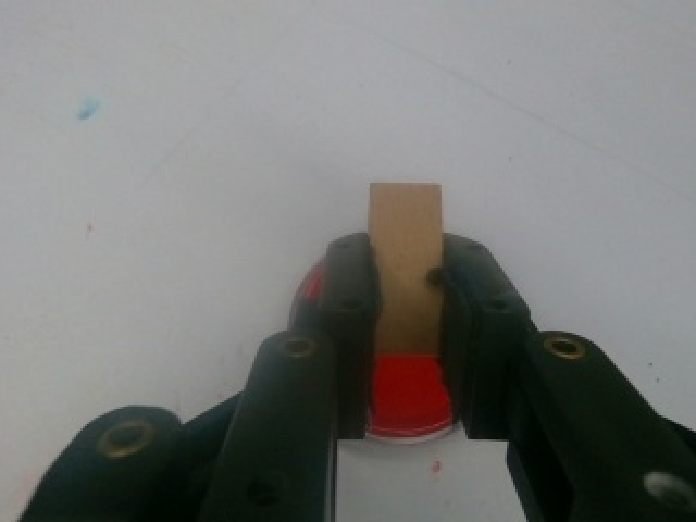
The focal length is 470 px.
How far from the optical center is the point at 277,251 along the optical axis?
19.9 cm

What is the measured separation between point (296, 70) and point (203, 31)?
53 mm

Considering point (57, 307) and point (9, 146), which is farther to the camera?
point (9, 146)

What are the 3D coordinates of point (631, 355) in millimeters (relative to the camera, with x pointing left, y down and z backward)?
(-117, 39, -190)

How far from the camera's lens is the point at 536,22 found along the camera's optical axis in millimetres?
255

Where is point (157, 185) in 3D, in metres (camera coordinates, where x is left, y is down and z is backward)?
(0.082, -0.033, -0.208)

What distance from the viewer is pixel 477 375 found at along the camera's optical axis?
0.077 m

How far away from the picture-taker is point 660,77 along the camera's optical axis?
245 millimetres

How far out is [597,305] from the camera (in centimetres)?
19.7

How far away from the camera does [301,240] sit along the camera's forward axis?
7.94 inches

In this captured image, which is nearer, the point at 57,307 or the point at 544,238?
the point at 57,307

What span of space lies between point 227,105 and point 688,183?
225 mm

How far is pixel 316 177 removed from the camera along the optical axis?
213 millimetres

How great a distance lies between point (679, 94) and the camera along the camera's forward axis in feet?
0.793

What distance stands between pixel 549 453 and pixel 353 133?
0.600 feet

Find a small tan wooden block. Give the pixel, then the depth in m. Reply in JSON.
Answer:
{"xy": [405, 231], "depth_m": 0.100}

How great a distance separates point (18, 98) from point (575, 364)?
0.256 m

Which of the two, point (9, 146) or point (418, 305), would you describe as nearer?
point (418, 305)
